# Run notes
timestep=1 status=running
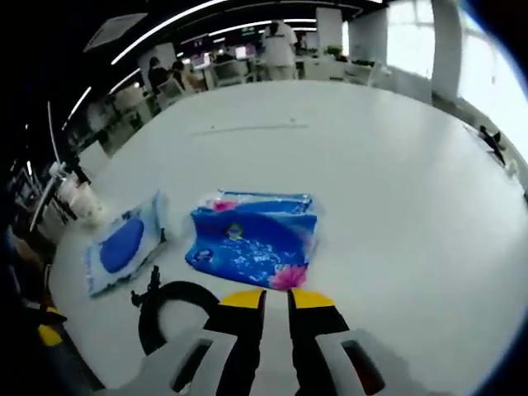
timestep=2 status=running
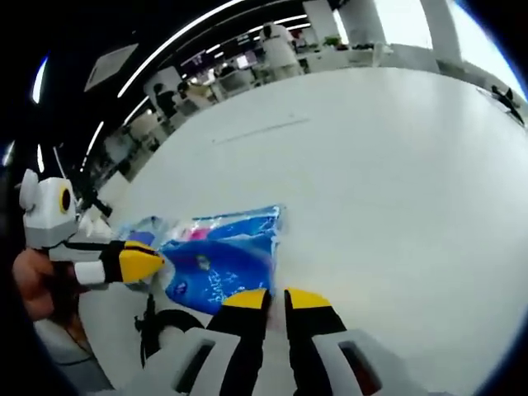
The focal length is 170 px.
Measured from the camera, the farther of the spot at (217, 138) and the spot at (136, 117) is the spot at (136, 117).
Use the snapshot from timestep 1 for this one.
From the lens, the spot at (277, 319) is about 131 mm away.
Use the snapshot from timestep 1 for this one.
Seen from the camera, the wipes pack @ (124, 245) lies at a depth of 180 mm.
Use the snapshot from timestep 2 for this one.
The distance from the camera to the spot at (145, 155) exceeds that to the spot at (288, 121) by 3196 mm.
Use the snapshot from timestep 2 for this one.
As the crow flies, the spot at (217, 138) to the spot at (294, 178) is 296 mm.
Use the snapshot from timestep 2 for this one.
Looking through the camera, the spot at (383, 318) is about 85 mm away.
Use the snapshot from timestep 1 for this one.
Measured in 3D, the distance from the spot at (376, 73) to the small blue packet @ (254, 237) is 3121 mm.
